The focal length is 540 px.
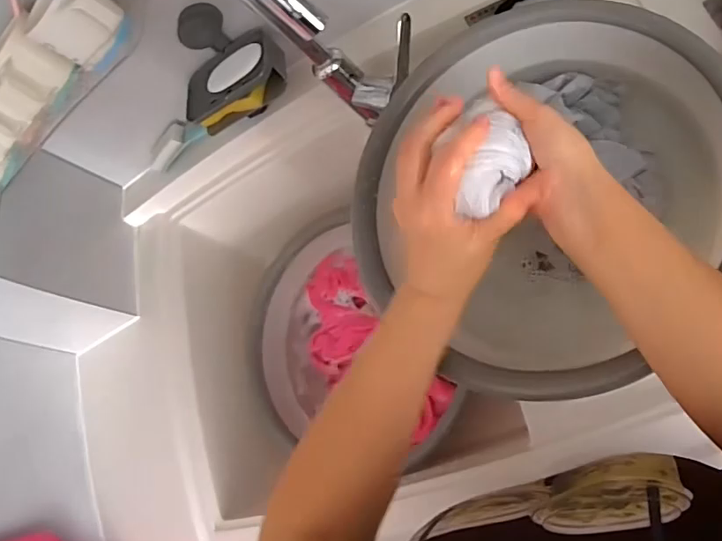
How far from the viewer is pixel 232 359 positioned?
79.8 cm

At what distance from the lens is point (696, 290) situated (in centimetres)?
27.7

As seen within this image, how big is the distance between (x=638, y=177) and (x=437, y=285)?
228mm

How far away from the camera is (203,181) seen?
0.84m

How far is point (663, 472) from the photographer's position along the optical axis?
0.756 ft

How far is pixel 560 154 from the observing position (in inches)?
13.94

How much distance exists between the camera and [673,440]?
40.2 cm

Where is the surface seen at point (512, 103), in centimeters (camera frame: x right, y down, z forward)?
(10.7, -12.3, 37.3)

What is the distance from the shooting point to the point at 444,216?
0.35 metres

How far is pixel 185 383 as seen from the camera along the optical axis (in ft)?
2.56

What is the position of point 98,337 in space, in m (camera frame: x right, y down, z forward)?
(-0.484, 0.123, 0.895)

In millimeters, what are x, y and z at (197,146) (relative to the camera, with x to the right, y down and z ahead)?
(-273, -191, 840)

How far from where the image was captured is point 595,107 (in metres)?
0.48
